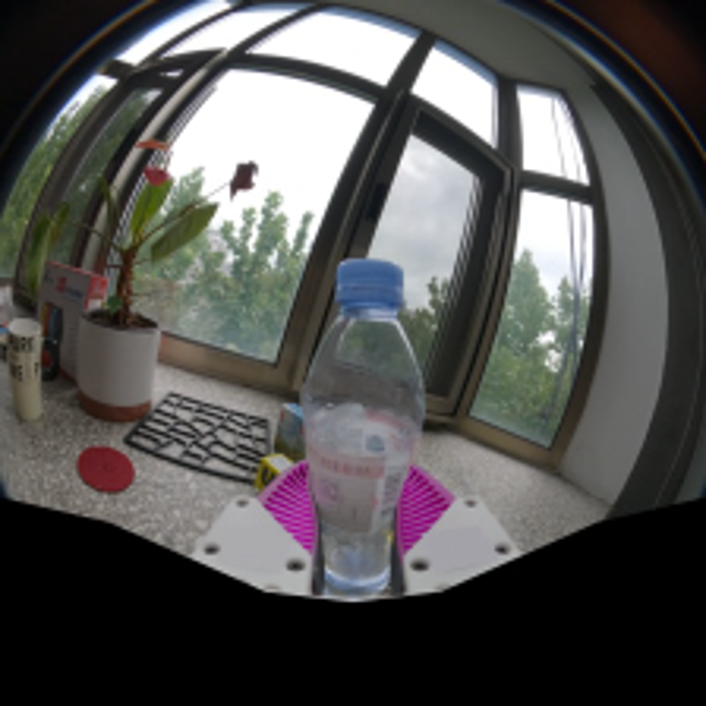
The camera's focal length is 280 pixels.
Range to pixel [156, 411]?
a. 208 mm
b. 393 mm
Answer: b
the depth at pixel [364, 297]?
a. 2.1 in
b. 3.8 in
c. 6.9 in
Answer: b
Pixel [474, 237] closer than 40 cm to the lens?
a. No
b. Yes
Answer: a
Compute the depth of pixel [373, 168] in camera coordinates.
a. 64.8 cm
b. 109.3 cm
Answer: a
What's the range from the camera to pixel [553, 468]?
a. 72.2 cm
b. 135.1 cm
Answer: a
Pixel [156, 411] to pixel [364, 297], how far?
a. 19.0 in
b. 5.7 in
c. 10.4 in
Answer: a
